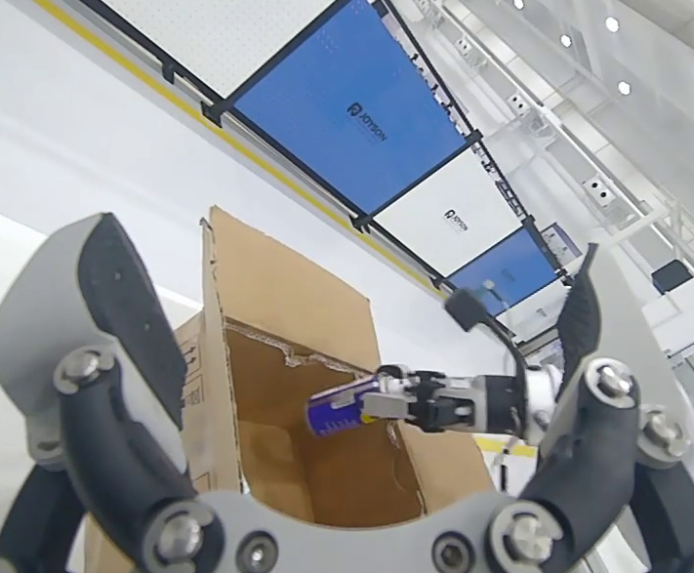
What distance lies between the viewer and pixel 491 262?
4732 mm

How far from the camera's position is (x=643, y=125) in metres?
8.563

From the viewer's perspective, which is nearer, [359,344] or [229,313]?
[229,313]

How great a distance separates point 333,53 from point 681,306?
6906 mm

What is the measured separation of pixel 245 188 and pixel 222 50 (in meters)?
0.724

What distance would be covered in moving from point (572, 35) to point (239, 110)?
30.767 ft

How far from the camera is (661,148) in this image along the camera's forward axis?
8.356 m

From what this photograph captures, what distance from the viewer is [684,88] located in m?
7.877

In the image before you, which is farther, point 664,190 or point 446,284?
point 664,190

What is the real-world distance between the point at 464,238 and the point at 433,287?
0.663m

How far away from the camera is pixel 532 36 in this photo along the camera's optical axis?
936.8cm

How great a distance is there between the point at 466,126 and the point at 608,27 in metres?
8.009

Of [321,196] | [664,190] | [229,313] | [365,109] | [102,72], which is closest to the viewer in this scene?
[229,313]

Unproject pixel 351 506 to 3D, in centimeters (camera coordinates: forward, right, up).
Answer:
(60.2, 0.6, -26.8)

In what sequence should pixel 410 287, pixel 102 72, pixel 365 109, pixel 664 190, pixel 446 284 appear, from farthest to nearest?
1. pixel 664 190
2. pixel 446 284
3. pixel 410 287
4. pixel 365 109
5. pixel 102 72

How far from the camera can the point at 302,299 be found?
1.827 ft

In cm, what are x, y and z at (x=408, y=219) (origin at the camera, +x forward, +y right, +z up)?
(379.0, 51.0, 55.6)

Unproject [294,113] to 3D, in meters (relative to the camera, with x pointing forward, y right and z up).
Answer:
(2.687, -0.313, 1.033)

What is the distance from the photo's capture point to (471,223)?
4.090 m

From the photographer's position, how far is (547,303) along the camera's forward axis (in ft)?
19.689

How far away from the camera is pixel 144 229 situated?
1644 millimetres

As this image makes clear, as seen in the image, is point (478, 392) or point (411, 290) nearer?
point (478, 392)

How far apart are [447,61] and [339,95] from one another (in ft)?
24.199
